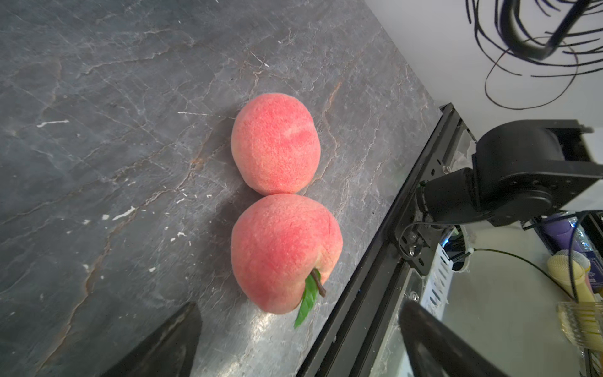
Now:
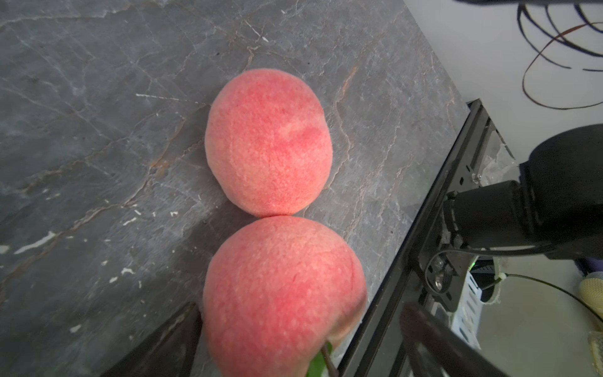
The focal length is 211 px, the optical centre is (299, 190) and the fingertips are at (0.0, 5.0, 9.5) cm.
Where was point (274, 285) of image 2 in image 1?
[279, 228]
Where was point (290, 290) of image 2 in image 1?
[289, 231]
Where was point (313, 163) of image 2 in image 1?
[307, 154]
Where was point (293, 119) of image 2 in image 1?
[292, 126]
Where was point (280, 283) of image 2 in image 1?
[282, 227]
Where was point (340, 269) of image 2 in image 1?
[321, 220]
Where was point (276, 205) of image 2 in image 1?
[282, 184]
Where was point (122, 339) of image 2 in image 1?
[181, 278]
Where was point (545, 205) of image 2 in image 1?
[484, 183]
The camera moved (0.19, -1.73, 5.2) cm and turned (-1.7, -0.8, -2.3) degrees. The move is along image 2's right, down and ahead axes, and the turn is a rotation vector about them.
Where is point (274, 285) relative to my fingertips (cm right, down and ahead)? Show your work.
Match in image 1: (279, 228)
Lens distortion: small
With the camera's turn undone = (279, 228) rotated by (1.7, 0.8, 2.3) degrees = (281, 221)
Disparity in y = 221 - 285 = -64 px
Pixels from centre = 221 - 190 = 31 px
Depth = (focal length * move down - pixels from centre * move ahead) / disparity = (211 * (-1.73) - 31 * 5.2) / (-64) = (-365.03 - 161.2) / (-64) = -526.23 / (-64) = 8.2 cm
Right of the camera ≈ -1.0 cm
Down from the camera ≈ 3.5 cm
Offset = (right, down, depth) - fingertips = (-1.0, 3.5, 8.2) - (0.0, 5.0, 9.5) = (-1.0, -1.5, -1.3) cm
Would closing now pinch that exact spot? no
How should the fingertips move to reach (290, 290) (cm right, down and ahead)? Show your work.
Match in image 1: (289, 231)
Lens distortion: small
With the camera's turn undone = (289, 231) rotated by (1.7, 0.8, 2.3) degrees = (290, 224)
Disparity in y = 224 - 290 = -66 px
Pixels from centre = 224 - 190 = 34 px
Depth = (focal length * move down - pixels from centre * move ahead) / disparity = (211 * (-1.73) - 34 * 5.2) / (-66) = (-365.03 - 176.8) / (-66) = -541.83 / (-66) = 8.2 cm
Right of the camera ≈ -0.4 cm
Down from the camera ≈ 3.6 cm
Offset = (right, down, depth) - fingertips = (-0.4, 3.6, 8.2) - (0.0, 5.0, 9.5) = (-0.4, -1.4, -1.3) cm
Would closing now pinch that exact spot? no
